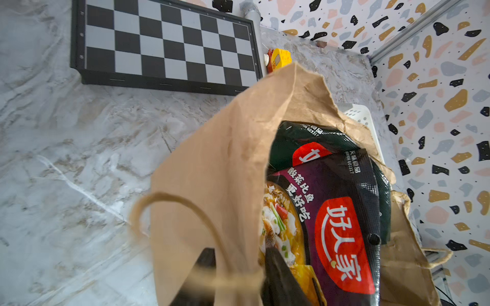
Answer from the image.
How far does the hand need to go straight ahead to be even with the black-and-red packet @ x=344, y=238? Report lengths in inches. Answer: The remaining forward travel before the fingers are even with the black-and-red packet @ x=344, y=238 is 2.1 in.
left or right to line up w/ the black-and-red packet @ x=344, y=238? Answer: To bring the tool in line with the black-and-red packet @ x=344, y=238, nudge it right.
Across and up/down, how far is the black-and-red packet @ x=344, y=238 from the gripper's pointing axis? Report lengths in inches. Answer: The in-plane displacement from the gripper axis to the black-and-red packet @ x=344, y=238 amounts to 3.9 in right and 2.0 in down.
